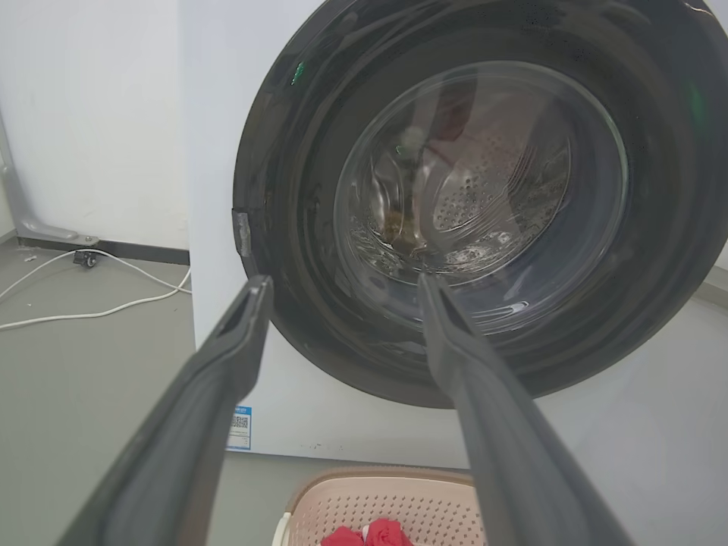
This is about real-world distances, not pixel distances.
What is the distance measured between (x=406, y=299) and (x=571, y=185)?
232 mm

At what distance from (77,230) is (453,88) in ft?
3.894

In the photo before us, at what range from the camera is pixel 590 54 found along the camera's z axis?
30.3 centimetres

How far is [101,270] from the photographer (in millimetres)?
1063

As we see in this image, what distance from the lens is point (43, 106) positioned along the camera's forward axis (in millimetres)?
862

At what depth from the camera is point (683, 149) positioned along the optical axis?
0.333 meters

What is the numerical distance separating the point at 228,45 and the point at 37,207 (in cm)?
108.3

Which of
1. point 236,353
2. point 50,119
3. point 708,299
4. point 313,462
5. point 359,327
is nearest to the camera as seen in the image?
point 236,353

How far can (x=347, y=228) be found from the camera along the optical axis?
1.385 ft

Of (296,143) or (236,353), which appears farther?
(296,143)

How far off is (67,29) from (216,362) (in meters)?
1.100

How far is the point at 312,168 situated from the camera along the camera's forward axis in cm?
35.9

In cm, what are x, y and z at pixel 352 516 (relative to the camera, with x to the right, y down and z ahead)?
(-1.7, 34.9, 53.4)

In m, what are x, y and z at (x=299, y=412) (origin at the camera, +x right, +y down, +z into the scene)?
(-0.098, 0.214, 0.571)

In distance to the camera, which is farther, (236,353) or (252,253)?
(252,253)

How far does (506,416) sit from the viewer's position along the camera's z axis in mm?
63

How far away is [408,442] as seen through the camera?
61.7cm

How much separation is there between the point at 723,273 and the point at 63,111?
2241 millimetres

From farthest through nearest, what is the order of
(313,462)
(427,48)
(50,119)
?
(50,119) > (313,462) > (427,48)

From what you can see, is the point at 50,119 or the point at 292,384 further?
the point at 50,119

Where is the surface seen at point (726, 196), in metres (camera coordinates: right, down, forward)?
(0.347, -0.073, 0.344)

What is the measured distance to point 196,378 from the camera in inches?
2.84

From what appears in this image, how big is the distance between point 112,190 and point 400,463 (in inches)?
39.85
